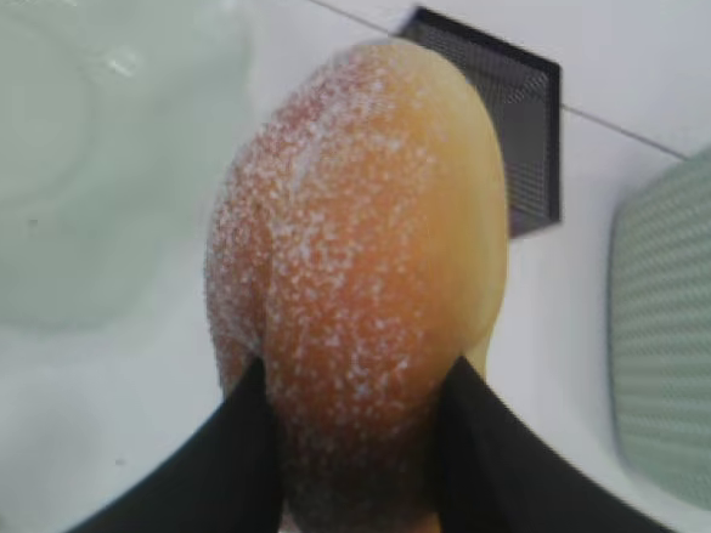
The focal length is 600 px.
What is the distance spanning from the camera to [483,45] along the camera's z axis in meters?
0.250

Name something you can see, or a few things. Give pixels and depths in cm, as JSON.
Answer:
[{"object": "sugared bread", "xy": [361, 247], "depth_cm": 8.3}, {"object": "pale green plate", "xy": [57, 151], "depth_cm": 27.2}]

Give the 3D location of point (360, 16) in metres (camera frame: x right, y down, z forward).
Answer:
(0.003, -0.152, 0.357)

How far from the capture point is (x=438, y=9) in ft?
1.259

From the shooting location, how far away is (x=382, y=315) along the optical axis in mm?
83

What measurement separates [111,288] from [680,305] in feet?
0.970

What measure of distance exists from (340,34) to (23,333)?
232 millimetres

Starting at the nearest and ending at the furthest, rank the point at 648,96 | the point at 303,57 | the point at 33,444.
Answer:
the point at 33,444, the point at 303,57, the point at 648,96

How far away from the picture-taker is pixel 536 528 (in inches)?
2.59

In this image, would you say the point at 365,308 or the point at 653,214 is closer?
the point at 365,308

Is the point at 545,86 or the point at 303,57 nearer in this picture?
the point at 545,86

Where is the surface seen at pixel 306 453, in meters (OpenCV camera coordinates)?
(-0.007, 0.028, 0.091)

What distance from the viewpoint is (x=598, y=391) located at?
0.381 meters

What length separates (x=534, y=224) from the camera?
0.245m

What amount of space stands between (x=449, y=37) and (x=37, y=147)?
188 millimetres

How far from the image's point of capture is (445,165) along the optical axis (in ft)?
0.300

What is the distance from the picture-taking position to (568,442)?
36.5 centimetres

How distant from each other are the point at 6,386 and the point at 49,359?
0.018m
